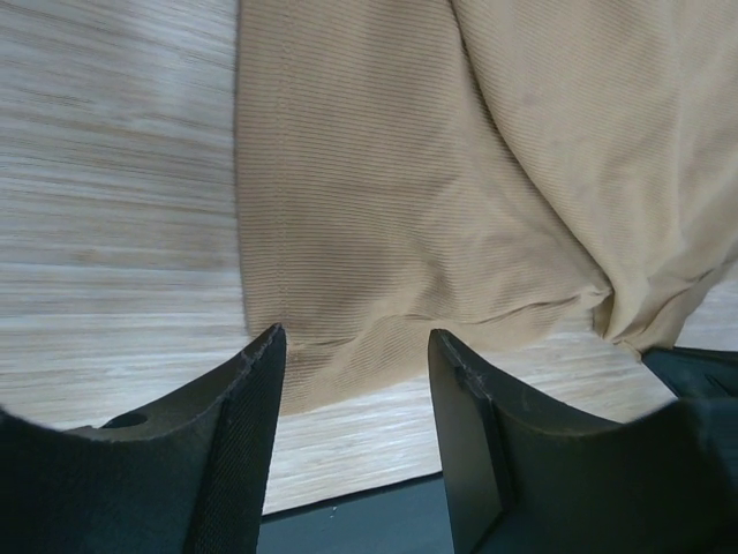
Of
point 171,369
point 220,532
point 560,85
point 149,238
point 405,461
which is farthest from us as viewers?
point 405,461

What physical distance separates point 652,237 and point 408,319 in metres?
0.156

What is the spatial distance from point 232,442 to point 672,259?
29.3 cm

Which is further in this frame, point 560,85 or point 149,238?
point 560,85

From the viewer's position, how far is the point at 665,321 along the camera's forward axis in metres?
0.302

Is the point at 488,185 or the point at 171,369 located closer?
the point at 171,369

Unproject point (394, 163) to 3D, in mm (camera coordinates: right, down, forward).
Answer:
(10, -46, 180)

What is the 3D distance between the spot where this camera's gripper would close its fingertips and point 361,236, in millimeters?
51

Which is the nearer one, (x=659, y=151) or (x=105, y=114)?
(x=105, y=114)

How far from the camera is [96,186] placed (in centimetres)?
13.5

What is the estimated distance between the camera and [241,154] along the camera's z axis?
15.1cm

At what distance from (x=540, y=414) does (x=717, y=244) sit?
288mm

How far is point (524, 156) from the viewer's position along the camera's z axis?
20.0 cm

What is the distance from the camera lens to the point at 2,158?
12.2 cm

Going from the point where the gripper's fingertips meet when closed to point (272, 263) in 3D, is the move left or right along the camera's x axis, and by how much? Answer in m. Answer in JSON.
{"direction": "left", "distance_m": 0.034}

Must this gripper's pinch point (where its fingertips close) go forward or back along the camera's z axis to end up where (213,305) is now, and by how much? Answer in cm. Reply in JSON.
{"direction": "forward", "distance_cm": 2.1}

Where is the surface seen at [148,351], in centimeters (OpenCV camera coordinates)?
(-8.2, 2.6, 16.6)

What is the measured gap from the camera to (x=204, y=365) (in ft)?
0.589

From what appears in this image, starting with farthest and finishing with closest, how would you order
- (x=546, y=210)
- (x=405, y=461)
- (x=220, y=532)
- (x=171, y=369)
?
1. (x=405, y=461)
2. (x=546, y=210)
3. (x=171, y=369)
4. (x=220, y=532)

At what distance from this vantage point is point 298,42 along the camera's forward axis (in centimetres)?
14.4

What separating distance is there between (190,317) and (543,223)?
16.8cm

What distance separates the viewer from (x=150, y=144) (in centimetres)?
13.7

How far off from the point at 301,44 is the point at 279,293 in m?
0.090

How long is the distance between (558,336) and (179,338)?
23.1 centimetres

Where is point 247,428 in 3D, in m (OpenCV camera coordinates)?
(-0.025, 0.031, 0.093)

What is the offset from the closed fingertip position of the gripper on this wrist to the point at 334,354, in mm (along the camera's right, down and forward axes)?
(-11, 14, 42)

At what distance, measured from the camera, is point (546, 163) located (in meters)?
0.206
